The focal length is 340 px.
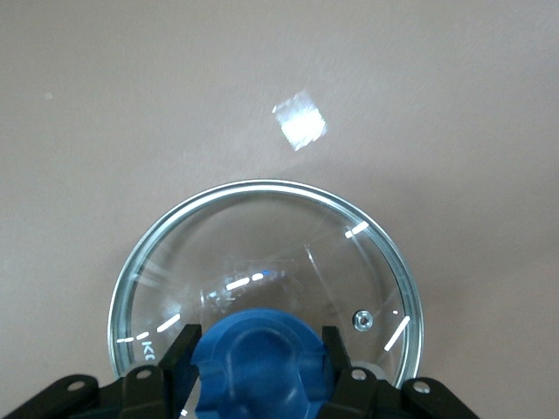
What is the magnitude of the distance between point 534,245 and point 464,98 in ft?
0.346

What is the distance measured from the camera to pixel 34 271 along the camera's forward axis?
215 mm

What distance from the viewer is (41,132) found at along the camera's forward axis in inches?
8.13

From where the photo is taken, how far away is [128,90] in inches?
8.05

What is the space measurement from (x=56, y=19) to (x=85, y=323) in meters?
0.188

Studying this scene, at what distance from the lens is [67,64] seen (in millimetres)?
203

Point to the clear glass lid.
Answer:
[261,261]

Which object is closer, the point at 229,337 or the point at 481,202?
the point at 229,337

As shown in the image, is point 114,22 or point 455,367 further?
point 455,367

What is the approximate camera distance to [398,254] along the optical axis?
0.190 m

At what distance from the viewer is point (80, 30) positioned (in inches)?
7.91

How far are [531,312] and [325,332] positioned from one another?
0.532ft

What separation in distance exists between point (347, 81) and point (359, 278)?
0.398ft

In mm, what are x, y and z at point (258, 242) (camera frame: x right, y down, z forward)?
(-15, 18, 208)

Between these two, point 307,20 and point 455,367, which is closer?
point 307,20

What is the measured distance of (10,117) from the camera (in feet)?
0.674

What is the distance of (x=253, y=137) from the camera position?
8.19 inches

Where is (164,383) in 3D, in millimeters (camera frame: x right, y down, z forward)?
(-39, 56, 111)
